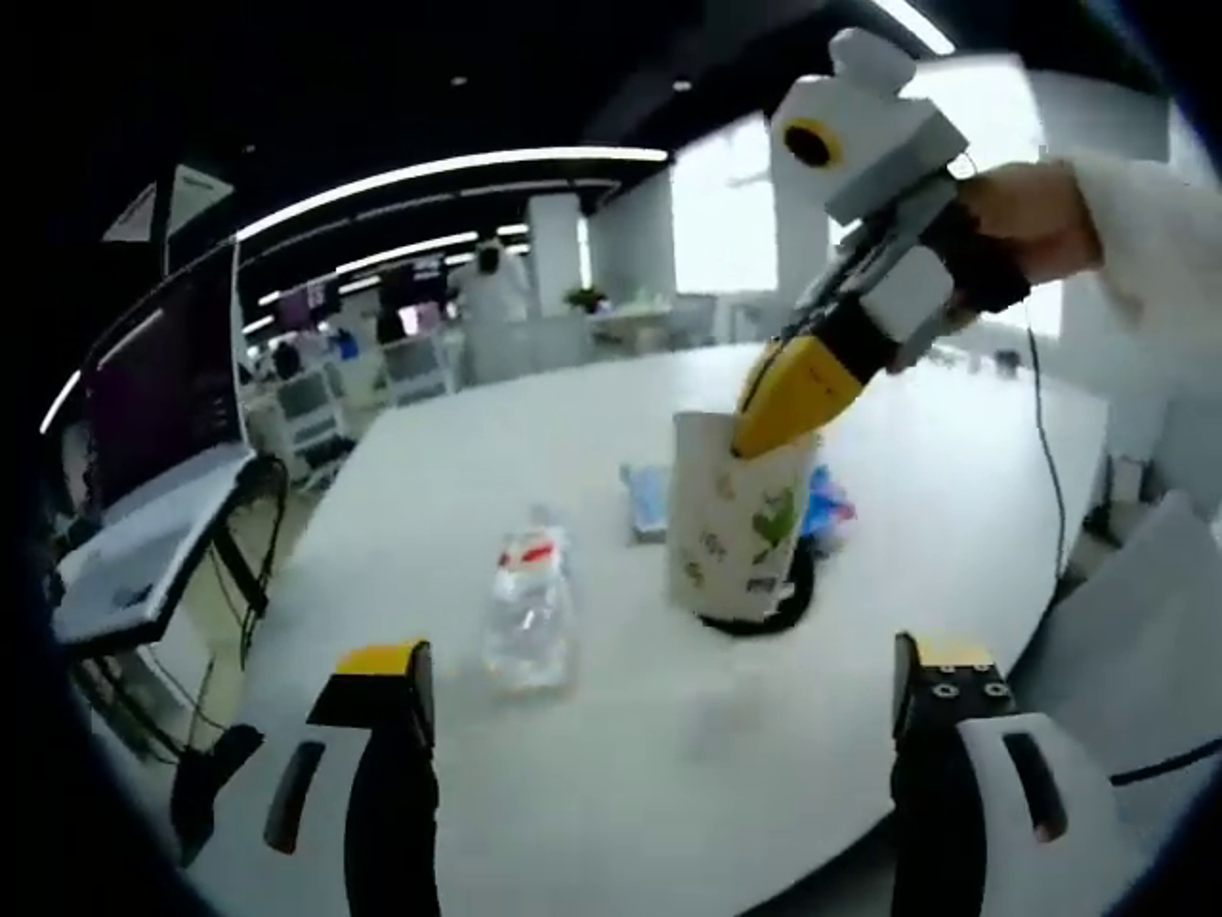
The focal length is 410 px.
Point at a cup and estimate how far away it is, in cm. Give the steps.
Location: (736, 511)
Edge pixels: (668, 513), (801, 522)
Span in the image = sqrt((801 - 668)^2 + (522 - 513)^2) = 133 px
Actual span: about 5.3 cm
Distance from the camera = focal length * actual span / span in the image = 410 * 5.3 / 133 = 16.3 cm
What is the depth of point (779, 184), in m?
2.652
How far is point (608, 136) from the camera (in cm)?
335.7
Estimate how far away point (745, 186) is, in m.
2.990
